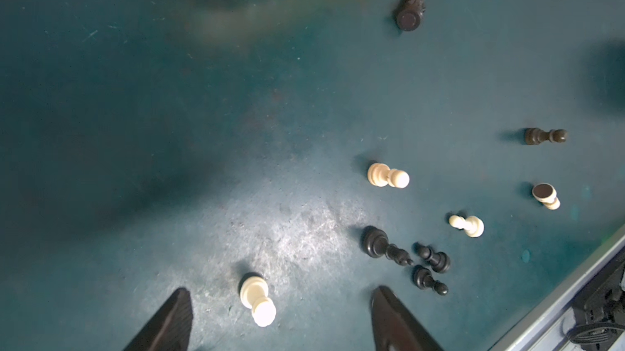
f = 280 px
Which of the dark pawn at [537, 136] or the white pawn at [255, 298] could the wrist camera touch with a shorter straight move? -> The white pawn.
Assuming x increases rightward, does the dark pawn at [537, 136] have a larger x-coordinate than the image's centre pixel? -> Yes.
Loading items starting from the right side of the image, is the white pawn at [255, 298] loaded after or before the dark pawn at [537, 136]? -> After.
